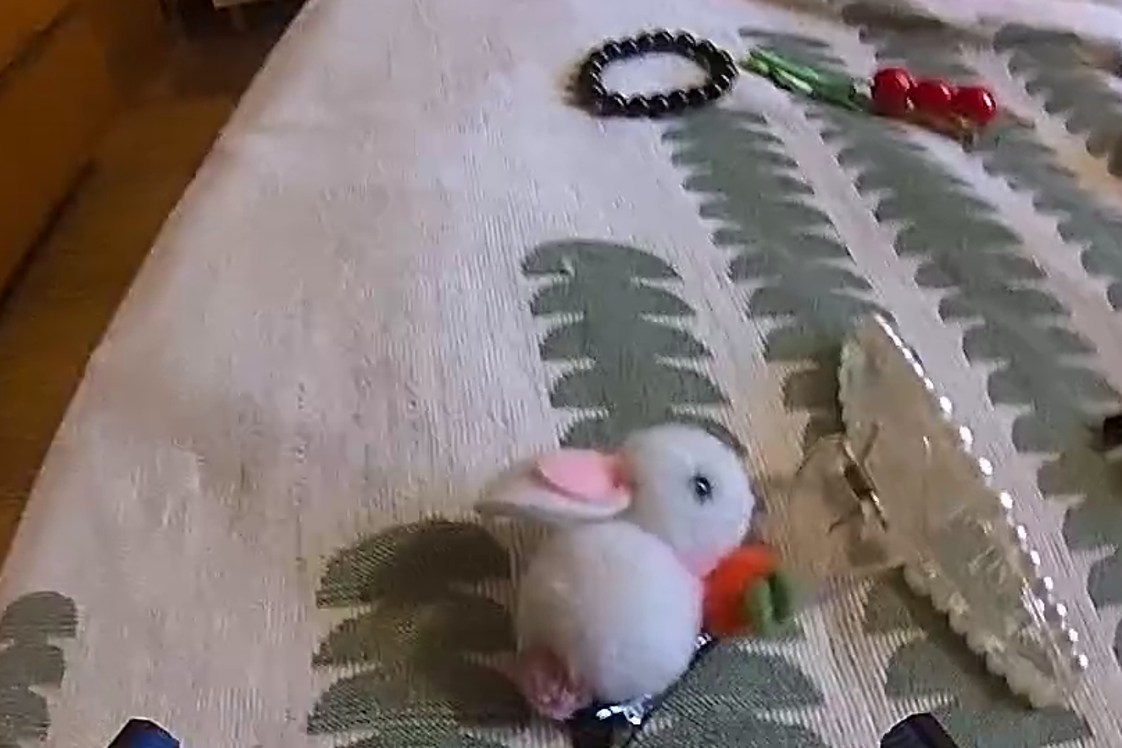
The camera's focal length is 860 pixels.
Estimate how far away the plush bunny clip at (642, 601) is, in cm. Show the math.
True size ≈ 4.7 cm
Opposite edges: (607, 451), (664, 690)
Size in the image = √((664 − 607)² + (690 − 451)²) = 246 px
Depth = focal length × true size ÷ size in the image = 860 × 4.7 ÷ 246 = 16.4 cm
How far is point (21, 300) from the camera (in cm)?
99.6
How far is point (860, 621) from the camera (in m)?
0.177
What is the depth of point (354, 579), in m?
0.194
